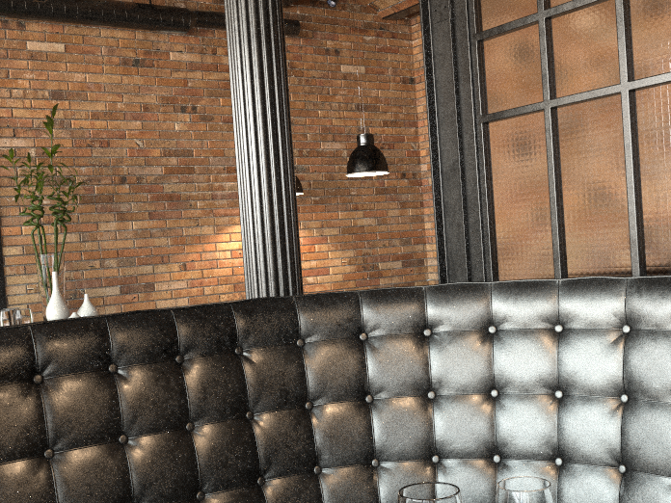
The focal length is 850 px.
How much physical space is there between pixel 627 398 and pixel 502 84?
137cm

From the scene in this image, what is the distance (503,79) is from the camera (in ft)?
10.1

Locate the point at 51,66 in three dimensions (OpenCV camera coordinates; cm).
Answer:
(-214, -139, 648)

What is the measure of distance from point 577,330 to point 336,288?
570 cm

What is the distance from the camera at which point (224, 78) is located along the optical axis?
731cm

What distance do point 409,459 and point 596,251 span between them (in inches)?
38.8

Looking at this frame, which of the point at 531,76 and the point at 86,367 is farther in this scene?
the point at 531,76

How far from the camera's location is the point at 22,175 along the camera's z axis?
6.33 meters

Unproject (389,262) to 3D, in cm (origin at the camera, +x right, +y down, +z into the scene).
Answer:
(53, 11, 826)

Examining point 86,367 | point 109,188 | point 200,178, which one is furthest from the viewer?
point 200,178

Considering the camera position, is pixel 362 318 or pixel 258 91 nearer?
pixel 362 318

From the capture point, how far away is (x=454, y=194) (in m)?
3.33

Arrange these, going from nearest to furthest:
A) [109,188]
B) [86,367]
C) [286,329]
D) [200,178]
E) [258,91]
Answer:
[86,367]
[286,329]
[258,91]
[109,188]
[200,178]

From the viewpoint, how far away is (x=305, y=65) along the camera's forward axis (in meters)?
7.78

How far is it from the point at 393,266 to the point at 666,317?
6223 mm

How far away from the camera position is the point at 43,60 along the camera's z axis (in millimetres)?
6445

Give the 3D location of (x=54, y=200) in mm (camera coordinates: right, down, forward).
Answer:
(-2118, -381, 6451)

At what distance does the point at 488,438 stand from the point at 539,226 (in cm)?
97

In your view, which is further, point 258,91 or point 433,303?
point 258,91

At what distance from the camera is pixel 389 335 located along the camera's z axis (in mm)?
2397

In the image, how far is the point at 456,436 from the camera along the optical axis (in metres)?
2.32

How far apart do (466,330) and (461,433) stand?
279mm

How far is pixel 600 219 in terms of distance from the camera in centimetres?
278
